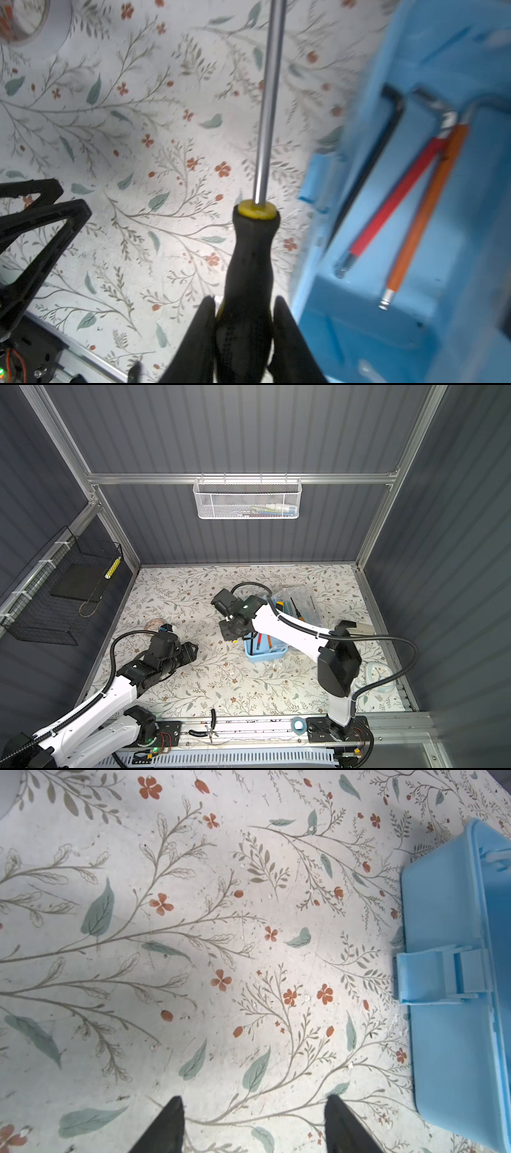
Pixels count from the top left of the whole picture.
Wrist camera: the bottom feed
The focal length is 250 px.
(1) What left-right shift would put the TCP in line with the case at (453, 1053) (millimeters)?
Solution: right 171 millimeters
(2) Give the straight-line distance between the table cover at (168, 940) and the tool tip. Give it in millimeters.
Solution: 113 millimeters
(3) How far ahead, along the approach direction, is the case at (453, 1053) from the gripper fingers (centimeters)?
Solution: 9.3 centimeters
